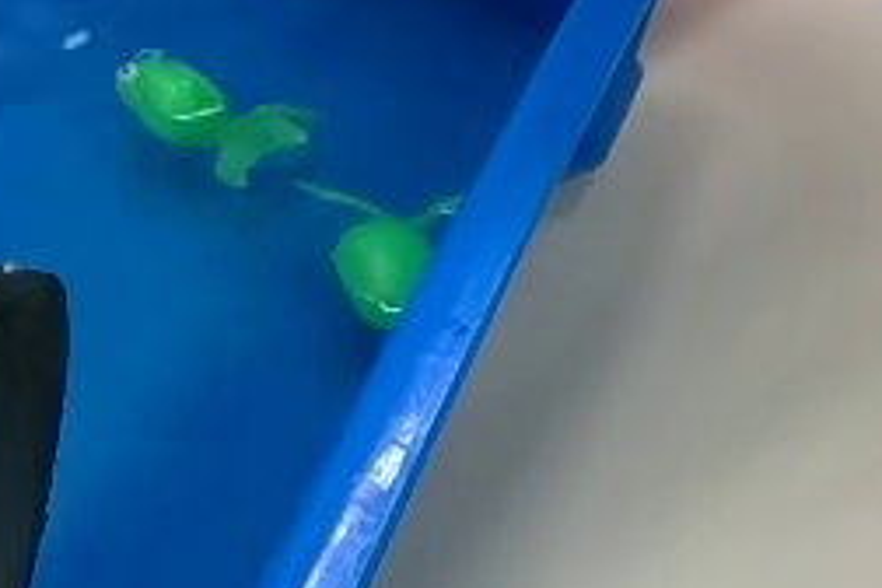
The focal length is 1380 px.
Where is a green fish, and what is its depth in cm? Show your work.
Position in the image: (183, 106)
Endpoints: (118, 88), (280, 153)
Size in pixels = √((280 - 118)² + (153 - 88)²) = 175 px
Real size ≈ 3.3 cm
Distance from the camera = focal length · real size / size in pixels = 1380 · 3.3 / 175 = 26.0 cm
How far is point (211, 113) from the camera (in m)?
0.262
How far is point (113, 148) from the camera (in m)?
0.260
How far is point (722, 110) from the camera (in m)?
0.321
